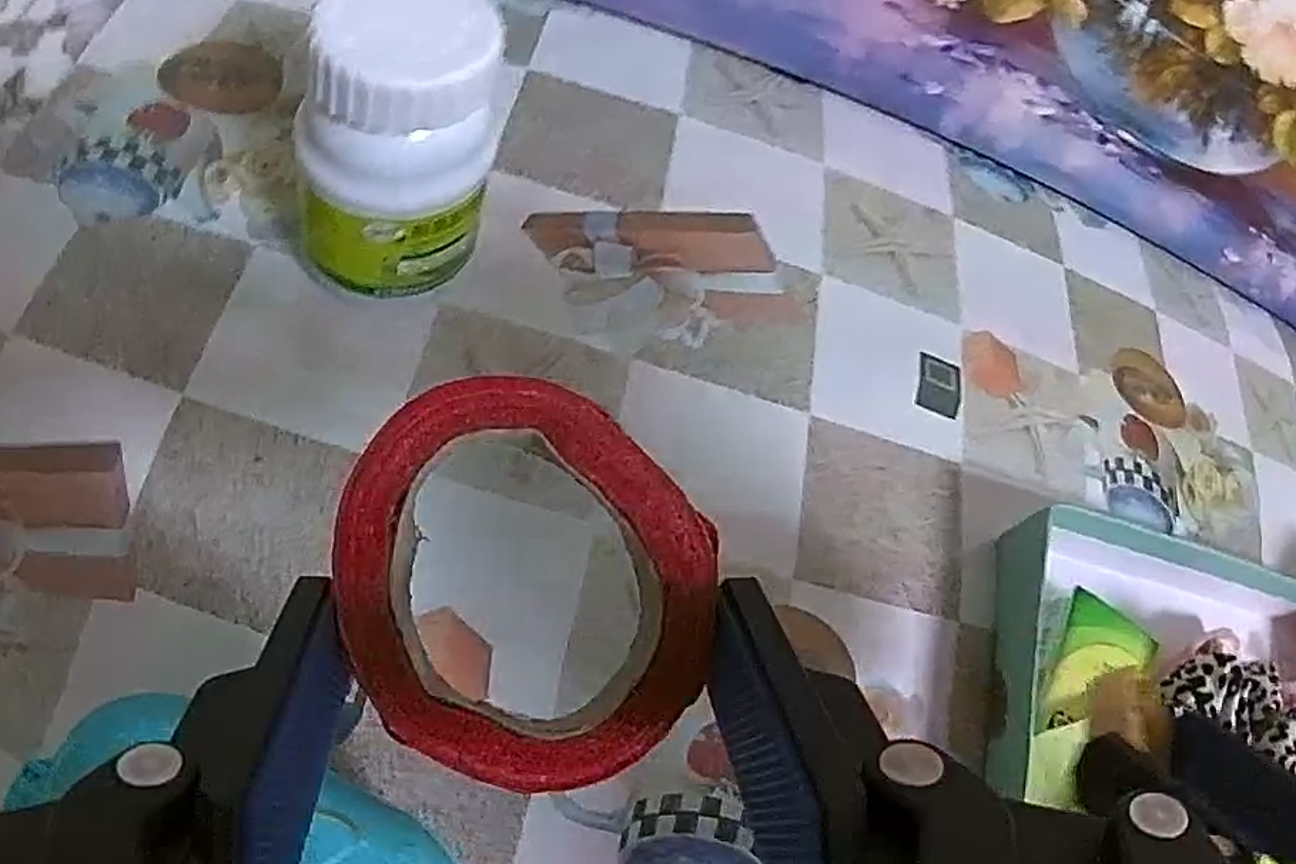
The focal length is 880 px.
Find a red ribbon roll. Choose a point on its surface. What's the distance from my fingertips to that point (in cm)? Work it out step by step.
Where the fingertips would meet: pixel (517, 603), depth ≈ 13.1 cm
Red ribbon roll: pixel (504, 750), depth ≈ 11.1 cm
Forward = object depth - fingertip depth = 11.1 - 13.1 = -2.0 cm
Right of the fingertips ≈ -0.2 cm
Down from the fingertips ≈ 1.6 cm
Total distance = √(forward² + right² + down²) = √((-2.0)² + (-0.2)² + 1.6²) = 2.6 cm
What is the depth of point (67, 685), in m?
0.209
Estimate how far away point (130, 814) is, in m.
0.066
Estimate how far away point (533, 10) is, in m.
0.372
